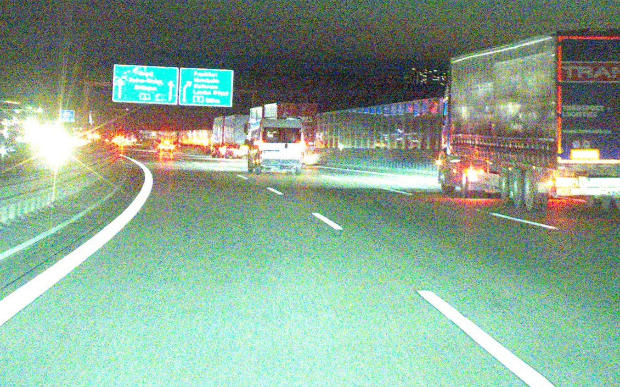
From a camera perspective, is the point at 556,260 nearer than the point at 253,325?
No

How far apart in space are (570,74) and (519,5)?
2067 millimetres

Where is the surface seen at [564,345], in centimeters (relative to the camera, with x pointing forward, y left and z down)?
(1193, -192, 114)

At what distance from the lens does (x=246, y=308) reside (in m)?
14.4

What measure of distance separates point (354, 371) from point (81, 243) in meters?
13.1

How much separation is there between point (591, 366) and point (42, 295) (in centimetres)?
652

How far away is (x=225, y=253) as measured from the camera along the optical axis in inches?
836

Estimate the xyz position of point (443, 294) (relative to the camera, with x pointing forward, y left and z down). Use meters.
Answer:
(15.76, -1.34, 1.00)

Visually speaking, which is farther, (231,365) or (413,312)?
(413,312)

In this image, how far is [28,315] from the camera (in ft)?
45.0

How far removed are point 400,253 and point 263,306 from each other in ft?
22.9

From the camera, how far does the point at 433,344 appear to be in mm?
11904

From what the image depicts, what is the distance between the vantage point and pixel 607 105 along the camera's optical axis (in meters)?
30.6

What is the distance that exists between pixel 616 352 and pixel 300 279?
643 centimetres

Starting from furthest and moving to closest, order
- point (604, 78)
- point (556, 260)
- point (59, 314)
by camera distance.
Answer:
point (604, 78), point (556, 260), point (59, 314)

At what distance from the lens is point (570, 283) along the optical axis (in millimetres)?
17029

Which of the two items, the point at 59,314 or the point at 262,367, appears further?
the point at 59,314

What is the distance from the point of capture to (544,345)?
1189 cm

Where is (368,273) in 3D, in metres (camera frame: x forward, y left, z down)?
(18.19, -0.68, 0.92)

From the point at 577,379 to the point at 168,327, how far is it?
13.5 feet

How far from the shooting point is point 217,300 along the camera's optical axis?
15.0 m

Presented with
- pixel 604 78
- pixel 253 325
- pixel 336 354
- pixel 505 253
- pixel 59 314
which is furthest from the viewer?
pixel 604 78

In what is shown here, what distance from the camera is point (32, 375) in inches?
405
